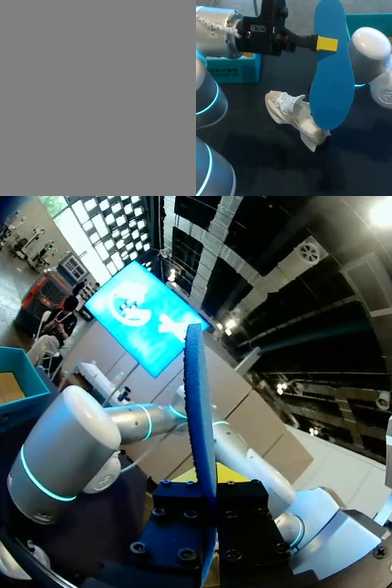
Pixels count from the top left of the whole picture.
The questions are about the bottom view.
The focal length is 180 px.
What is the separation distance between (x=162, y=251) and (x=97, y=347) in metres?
6.278

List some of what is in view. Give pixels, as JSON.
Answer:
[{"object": "insole", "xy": [200, 418]}]

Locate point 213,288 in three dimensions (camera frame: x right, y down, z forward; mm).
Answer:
(597, -3945, 5752)

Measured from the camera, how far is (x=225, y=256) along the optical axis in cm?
394.6

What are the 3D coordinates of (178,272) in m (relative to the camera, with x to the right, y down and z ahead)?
(-0.934, -5.255, 6.424)

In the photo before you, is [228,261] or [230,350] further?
[230,350]

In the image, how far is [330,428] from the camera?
558.6 centimetres

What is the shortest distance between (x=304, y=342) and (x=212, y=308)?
4167mm

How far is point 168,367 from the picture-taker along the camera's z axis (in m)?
2.127

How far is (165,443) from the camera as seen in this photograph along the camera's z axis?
212.5 centimetres

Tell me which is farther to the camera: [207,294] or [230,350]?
[230,350]

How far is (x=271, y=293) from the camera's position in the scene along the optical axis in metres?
4.201

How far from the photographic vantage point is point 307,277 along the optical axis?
116.97 inches

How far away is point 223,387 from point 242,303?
4485 millimetres

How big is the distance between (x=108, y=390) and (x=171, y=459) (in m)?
1.163

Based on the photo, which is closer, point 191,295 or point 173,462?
point 173,462

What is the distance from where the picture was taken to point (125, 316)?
52.30 inches

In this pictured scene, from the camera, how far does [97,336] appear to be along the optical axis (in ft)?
6.629
